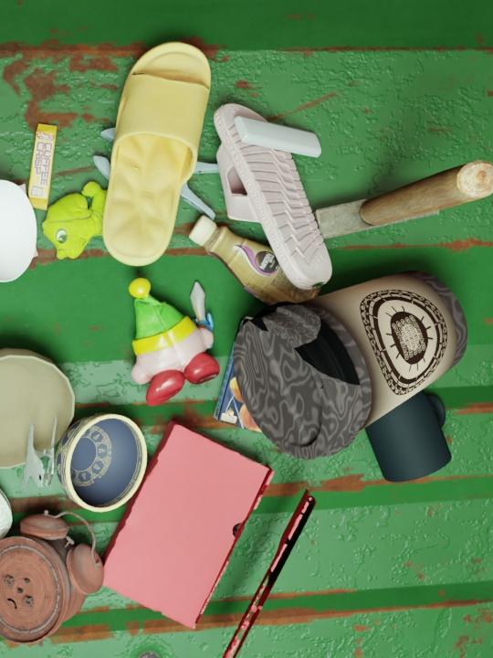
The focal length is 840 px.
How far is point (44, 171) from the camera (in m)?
0.977
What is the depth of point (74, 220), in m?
0.970
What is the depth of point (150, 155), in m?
0.908
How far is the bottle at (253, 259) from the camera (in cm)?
100.0
